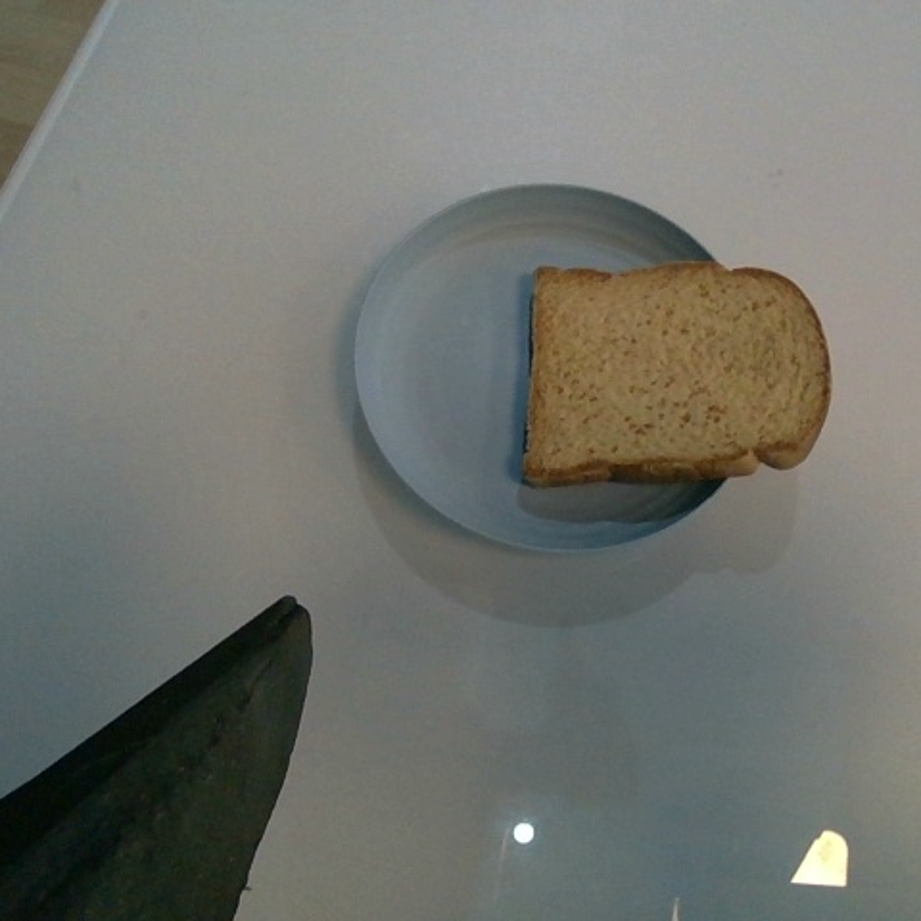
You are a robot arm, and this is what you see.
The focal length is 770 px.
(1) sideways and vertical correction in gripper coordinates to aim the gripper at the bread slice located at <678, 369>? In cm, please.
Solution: right: 5 / down: 7
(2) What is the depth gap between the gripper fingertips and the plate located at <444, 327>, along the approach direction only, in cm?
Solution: 30
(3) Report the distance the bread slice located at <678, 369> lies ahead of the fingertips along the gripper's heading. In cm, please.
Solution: 26
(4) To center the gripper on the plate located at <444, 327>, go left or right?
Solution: left
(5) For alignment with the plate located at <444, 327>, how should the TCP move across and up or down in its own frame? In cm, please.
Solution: left: 6 / down: 6
